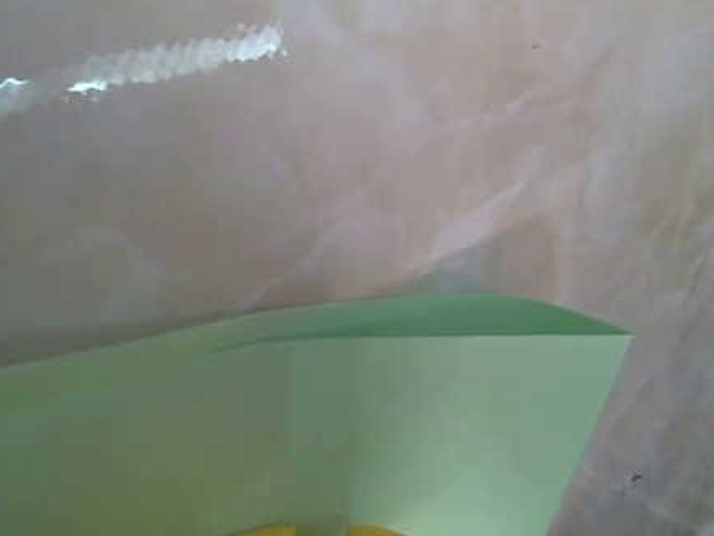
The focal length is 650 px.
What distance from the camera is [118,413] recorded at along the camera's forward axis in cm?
6.5

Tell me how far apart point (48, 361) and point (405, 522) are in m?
0.064

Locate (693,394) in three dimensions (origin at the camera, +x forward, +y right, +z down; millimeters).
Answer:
(174, 89, 34)

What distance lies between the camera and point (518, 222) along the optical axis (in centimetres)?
10.3

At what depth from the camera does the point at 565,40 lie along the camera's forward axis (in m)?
0.099

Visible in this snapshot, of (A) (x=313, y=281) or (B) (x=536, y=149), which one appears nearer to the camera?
(A) (x=313, y=281)

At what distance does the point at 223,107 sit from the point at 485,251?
49 millimetres

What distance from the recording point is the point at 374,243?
0.085m

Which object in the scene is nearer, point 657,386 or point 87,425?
point 87,425

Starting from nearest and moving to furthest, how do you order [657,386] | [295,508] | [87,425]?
[87,425], [295,508], [657,386]

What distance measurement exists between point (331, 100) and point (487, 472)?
0.222ft

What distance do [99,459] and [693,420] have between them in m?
0.167

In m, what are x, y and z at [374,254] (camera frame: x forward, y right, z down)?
(0.086, 0.002, -0.002)

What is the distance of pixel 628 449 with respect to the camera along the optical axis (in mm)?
157

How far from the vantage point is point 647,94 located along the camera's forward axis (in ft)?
0.387

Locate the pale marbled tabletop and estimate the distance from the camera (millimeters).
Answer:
[536, 117], 100 millimeters

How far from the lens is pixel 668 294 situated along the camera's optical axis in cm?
14.7

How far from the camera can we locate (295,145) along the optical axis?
0.073 m
